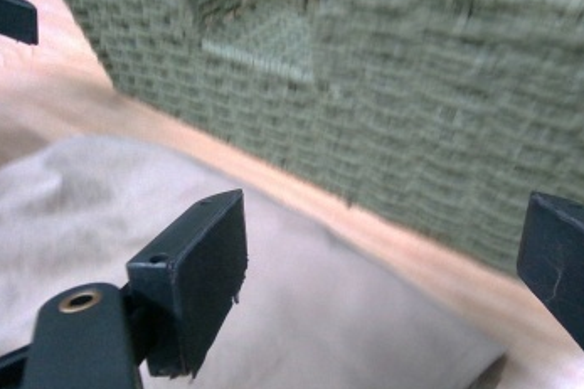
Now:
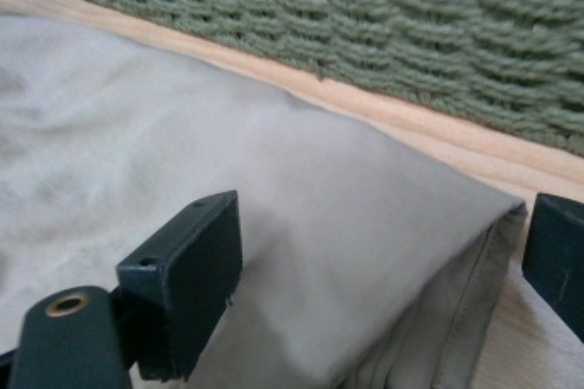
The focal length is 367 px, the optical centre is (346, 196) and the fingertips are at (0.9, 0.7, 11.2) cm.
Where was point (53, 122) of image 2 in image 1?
[134, 233]
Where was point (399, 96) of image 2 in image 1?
[413, 231]
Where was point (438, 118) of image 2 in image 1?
[442, 255]
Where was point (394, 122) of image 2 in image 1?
[408, 253]
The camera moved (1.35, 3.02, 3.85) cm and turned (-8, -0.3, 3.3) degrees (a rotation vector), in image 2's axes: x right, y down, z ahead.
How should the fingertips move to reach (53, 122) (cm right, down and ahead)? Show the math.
In image 1: (134, 233)
Lens distortion: small
Corrected for the turn = (134, 233) rotated by (8, 0.3, -3.3) degrees = (139, 194)
Shift in x = 139 - 53 = 86 px
Pixels from centre = 139 - 346 = -207 px
Depth = (focal length * move right - pixels from centre * move ahead) / shift = (367 * 1.35 - (-207) * 3.85) / 86 = (495.45 - (-796.95)) / 86 = 1292.4 / 86 = 15.0 cm
Right of the camera = (x - centre x) * depth / focal length = (53 - 346) * 15.0 / 367 = -12.0 cm
Down from the camera = (y - centre y) * depth / focal length = (122 - 196) * 15.0 / 367 = -3.0 cm
From the fingertips = (right, down, depth) - fingertips = (-12.0, -3.0, 15.0) - (0.9, 0.7, 11.2) = (-12.9, -3.7, 3.8) cm
Between the fingers? no
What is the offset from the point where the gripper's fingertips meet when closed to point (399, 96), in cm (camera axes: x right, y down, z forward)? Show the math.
In image 1: (413, 231)
Lens distortion: small
Corrected for the turn = (413, 231) rotated by (8, 0.3, -3.3) degrees = (415, 176)
Shift in y = 176 - 96 = 80 px
Pixels from centre = 176 - 196 = -20 px
Depth = (focal length * move down - pixels from centre * move ahead) / shift = (367 * 3.02 - (-20) * 3.85) / 80 = (1108.34 - (-77)) / 80 = 1185.34 / 80 = 14.8 cm
Right of the camera = (x - centre x) * depth / focal length = (399 - 346) * 14.8 / 367 = 2.1 cm
Down from the camera = (y - centre y) * depth / focal length = (96 - 196) * 14.8 / 367 = -4.0 cm
From the fingertips = (right, down, depth) - fingertips = (2.1, -4.0, 14.8) - (0.9, 0.7, 11.2) = (1.2, -4.7, 3.6) cm
Between the fingers? no
